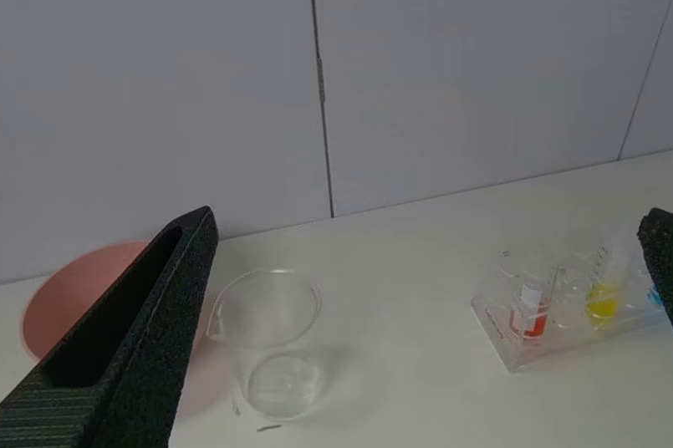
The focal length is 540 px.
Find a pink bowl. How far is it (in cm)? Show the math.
Location: (68, 292)
Endpoints: (23, 341), (114, 244)
Size in pixels = √((114 - 23)² + (341 - 244)²) = 133 px
Real size ≈ 11.1 cm
Distance from the camera = focal length × real size / size in pixels = 540 × 11.1 / 133 = 45.1 cm
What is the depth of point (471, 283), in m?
0.568
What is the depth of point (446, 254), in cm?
59.9
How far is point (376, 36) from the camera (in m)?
0.516
